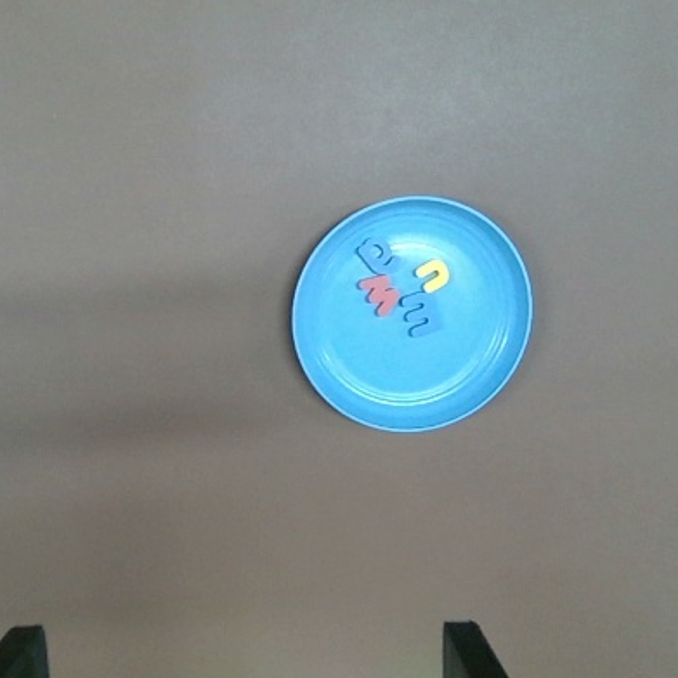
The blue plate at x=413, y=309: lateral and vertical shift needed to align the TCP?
118 mm to the right and 80 mm up should do it.
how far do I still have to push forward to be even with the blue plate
414 mm or so.
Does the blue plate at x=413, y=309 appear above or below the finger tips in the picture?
In the picture, the blue plate at x=413, y=309 is above the finger tips.
